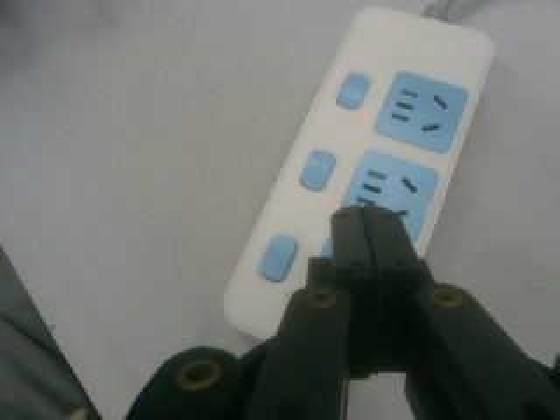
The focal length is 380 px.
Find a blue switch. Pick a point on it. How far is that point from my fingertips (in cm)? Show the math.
Where the fingertips would meet: at (358, 232), depth ≈ 11.2 cm
Blue switch: at (280, 249), depth ≈ 15.8 cm
Forward = object depth − fingertip depth = 15.8 − 11.2 = 4.6 cm
Right of the fingertips ≈ -2.8 cm
Down from the fingertips ≈ 1.0 cm
Distance = √(forward² + right² + down²) = √(4.6² + (-2.8)² + 1.0²) = 5.5 cm
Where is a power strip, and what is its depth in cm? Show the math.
Pixel: (382, 135)
Edge pixels: (291, 149), (437, 217)
Size in the image = √((437 − 291)² + (217 − 149)²) = 161 px
True size ≈ 7.0 cm
Distance = focal length × true size ÷ size in the image = 380 × 7.0 ÷ 161 = 16.5 cm
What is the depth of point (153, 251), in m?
0.20
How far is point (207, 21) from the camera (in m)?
0.23
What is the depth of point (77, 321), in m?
0.19
